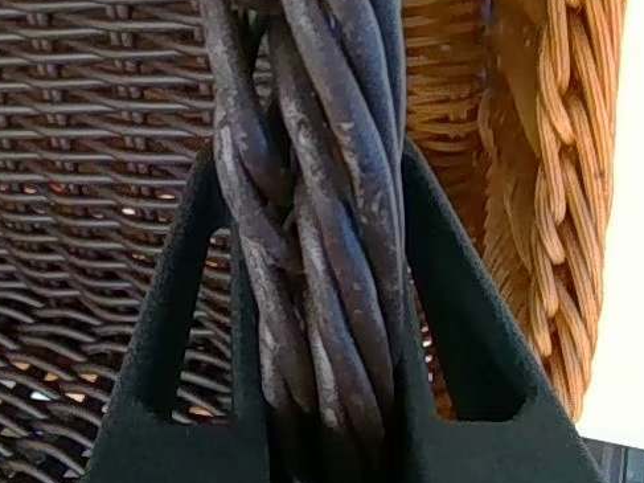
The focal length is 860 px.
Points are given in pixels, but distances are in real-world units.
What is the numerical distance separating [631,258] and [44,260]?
183 millimetres

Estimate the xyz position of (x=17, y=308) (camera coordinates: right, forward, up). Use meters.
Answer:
(-0.083, 0.225, -0.018)

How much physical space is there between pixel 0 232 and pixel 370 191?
0.175 m

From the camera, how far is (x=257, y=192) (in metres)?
0.084

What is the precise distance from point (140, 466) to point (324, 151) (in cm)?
3.4

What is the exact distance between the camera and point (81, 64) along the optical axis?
0.204 metres

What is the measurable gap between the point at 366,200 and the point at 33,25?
151 millimetres

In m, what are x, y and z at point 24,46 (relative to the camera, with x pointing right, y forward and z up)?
(-0.075, 0.206, 0.049)

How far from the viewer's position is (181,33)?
0.640 ft

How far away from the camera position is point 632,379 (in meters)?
0.303

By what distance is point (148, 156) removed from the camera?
0.210 m

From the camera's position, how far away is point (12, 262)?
0.758ft

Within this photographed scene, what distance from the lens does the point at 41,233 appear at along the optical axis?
0.740 feet

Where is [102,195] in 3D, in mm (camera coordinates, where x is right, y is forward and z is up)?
(-57, 217, 12)

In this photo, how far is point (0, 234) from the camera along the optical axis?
0.230m

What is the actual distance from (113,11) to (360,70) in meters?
0.135

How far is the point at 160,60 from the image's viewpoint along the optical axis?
0.654 ft

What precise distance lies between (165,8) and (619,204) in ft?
0.526
